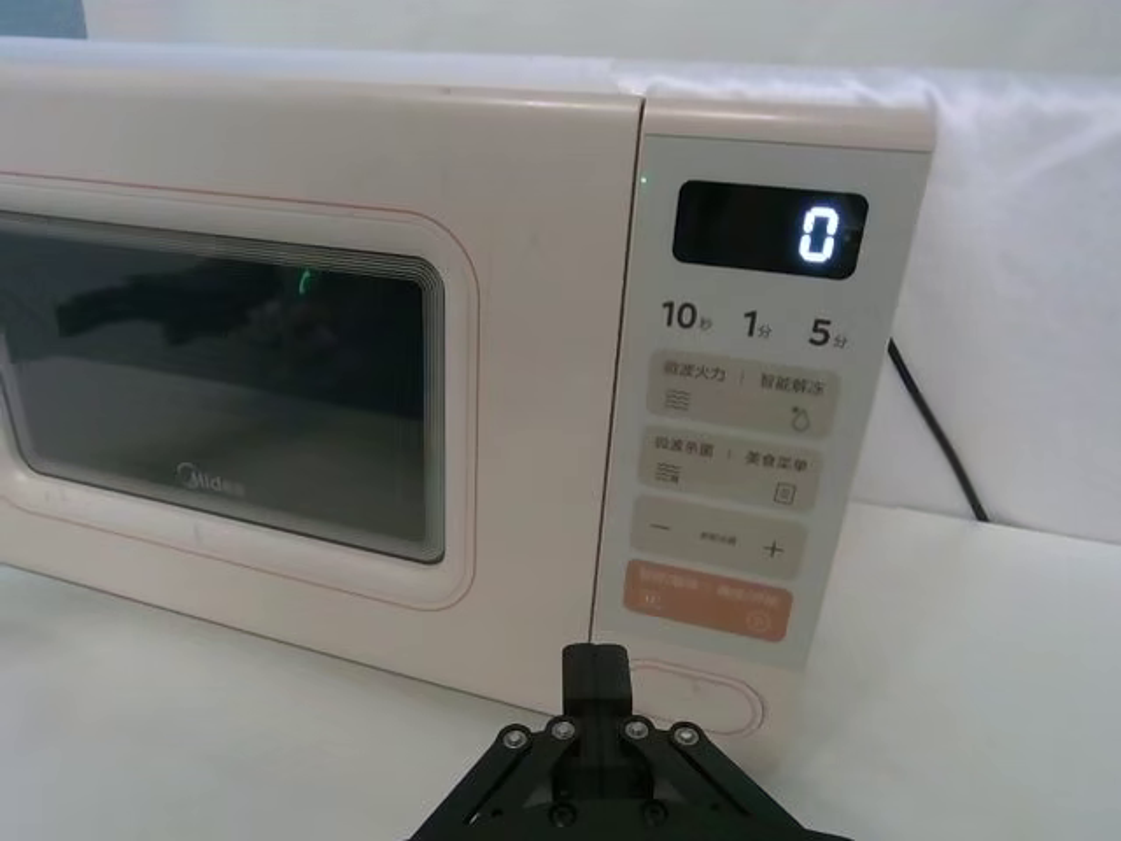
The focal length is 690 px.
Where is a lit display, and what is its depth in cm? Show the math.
Location: (771, 230)
Endpoints: (675, 220), (861, 237)
Size in the image = √((861 − 675)² + (237 − 220)²) = 187 px
Real size ≈ 5.3 cm
Distance = focal length × real size ÷ size in the image = 690 × 5.3 ÷ 187 = 19.6 cm
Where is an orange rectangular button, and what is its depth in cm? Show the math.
Location: (708, 603)
Endpoints: (625, 583), (788, 617)
Size in the image = √((788 − 625)² + (617 − 583)²) = 167 px
Real size ≈ 5.9 cm
Distance = focal length × real size ÷ size in the image = 690 × 5.9 ÷ 167 = 24.4 cm
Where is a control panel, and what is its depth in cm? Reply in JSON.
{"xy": [745, 403], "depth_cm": 21.9}
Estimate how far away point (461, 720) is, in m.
0.308
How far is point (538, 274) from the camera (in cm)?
22.3
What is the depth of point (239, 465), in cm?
29.9
